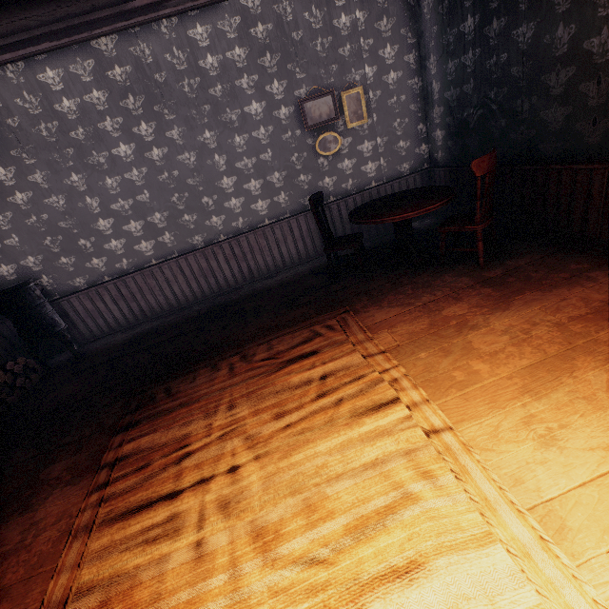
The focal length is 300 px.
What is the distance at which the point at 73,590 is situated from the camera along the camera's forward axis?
1742mm

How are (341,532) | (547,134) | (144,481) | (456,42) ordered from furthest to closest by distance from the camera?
(456,42), (547,134), (144,481), (341,532)

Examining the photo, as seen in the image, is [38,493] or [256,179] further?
[256,179]

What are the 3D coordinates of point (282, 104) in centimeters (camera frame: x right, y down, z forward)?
(-34, -303, 461)

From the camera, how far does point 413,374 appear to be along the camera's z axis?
8.06ft

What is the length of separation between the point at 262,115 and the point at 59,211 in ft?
11.0

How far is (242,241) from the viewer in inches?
206

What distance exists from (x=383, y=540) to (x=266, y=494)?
731mm

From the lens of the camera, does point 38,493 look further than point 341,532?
Yes

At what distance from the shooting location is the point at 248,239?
5.24 meters

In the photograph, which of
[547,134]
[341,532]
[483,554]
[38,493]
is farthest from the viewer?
[547,134]

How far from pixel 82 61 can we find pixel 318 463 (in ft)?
18.0

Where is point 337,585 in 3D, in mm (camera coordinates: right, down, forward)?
(151, 1296, 1403)

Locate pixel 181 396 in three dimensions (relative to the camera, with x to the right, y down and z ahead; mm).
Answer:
(-1234, 919, 3049)

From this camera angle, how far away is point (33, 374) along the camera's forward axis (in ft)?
14.7

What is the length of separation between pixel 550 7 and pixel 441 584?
15.4ft

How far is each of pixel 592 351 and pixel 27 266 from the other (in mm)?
6861

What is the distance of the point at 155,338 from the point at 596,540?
480 centimetres

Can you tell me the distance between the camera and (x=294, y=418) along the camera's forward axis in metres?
2.36

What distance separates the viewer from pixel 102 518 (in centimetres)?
210

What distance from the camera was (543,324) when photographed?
8.24ft

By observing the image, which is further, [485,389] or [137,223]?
[137,223]

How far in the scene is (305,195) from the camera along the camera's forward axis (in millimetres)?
5211
